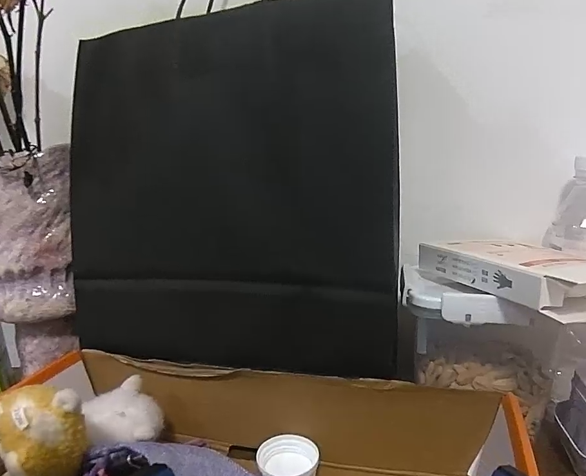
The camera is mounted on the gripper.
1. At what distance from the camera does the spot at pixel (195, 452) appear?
Around 11.1 in.
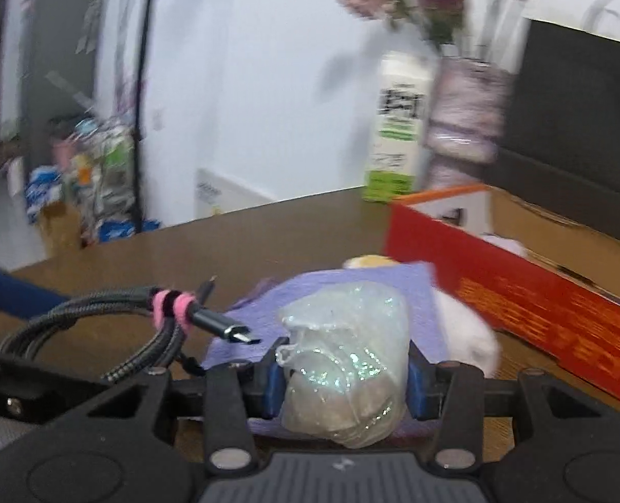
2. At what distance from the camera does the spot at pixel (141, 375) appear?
Around 3.3 in.
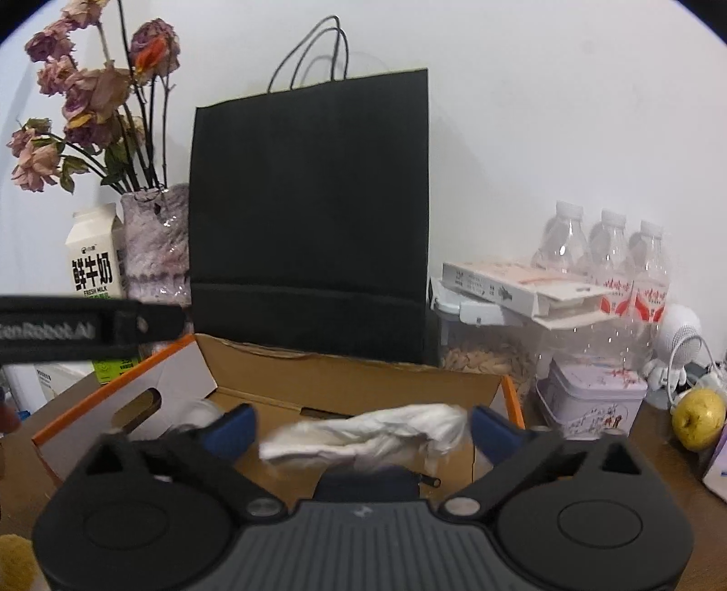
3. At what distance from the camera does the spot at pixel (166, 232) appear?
Around 12.6 in.
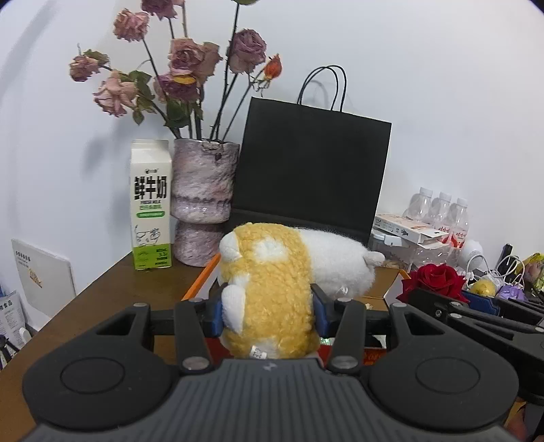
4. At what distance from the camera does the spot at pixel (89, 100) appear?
Around 19.3 in.
